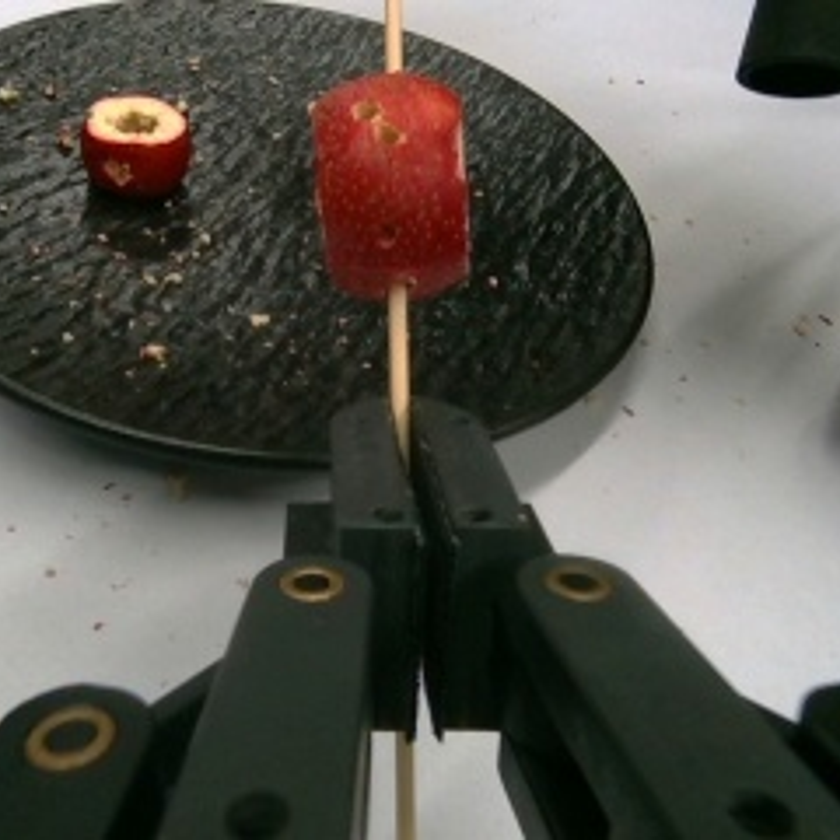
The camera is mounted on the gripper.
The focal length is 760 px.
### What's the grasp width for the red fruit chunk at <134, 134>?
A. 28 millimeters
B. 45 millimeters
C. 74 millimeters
A.

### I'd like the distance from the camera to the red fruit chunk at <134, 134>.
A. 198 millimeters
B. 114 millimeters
A.

